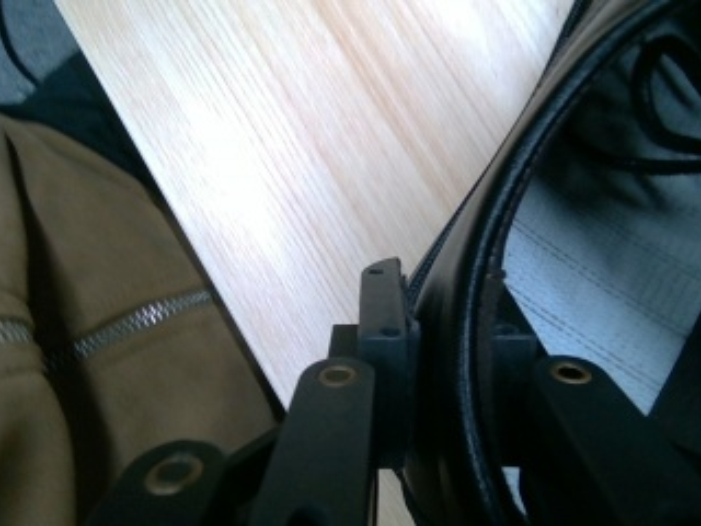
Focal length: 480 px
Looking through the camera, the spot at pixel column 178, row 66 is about 7 in away.
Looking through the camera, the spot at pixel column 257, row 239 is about 7 in away.
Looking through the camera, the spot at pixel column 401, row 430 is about 3 in away.
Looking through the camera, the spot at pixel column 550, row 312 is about 6 in away.
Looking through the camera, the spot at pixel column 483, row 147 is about 6 in away.
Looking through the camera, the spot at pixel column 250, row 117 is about 7 in away.
